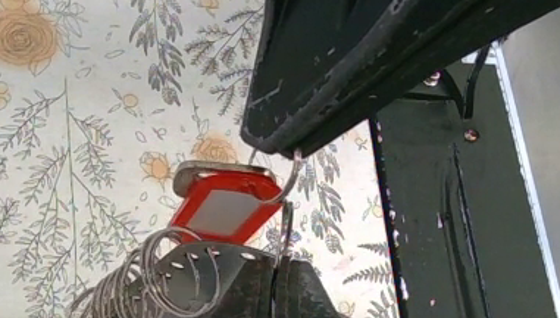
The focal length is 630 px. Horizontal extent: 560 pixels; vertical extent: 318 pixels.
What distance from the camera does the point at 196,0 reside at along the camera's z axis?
45.5 centimetres

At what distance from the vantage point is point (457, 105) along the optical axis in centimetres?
48.7

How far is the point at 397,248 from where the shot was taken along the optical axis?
16.63 inches

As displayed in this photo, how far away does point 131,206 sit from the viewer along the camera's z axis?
1.237 feet

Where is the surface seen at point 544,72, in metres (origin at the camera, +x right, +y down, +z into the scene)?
(0.225, -0.072, 0.536)

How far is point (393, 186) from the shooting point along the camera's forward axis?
441 mm

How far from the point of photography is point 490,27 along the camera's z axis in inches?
4.55

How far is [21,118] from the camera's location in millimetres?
378

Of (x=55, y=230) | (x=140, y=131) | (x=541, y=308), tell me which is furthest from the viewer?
(x=541, y=308)

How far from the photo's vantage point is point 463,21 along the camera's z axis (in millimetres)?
113

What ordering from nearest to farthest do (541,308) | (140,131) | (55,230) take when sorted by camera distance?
(55,230) < (140,131) < (541,308)

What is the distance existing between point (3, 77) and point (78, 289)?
0.138m

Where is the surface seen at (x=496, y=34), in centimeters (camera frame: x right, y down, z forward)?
(4.0, -2.3, 11.8)

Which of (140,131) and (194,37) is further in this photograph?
(194,37)

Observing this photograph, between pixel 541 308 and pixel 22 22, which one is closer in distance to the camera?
pixel 22 22

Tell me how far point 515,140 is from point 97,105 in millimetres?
313

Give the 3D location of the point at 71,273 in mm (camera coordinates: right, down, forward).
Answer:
(-116, 64, 351)

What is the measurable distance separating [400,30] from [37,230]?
0.296m

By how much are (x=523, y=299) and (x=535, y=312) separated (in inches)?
0.48

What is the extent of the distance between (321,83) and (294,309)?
0.045 metres

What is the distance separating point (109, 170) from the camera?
383 mm

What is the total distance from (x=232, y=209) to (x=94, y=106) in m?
0.264

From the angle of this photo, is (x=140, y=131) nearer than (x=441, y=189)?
Yes
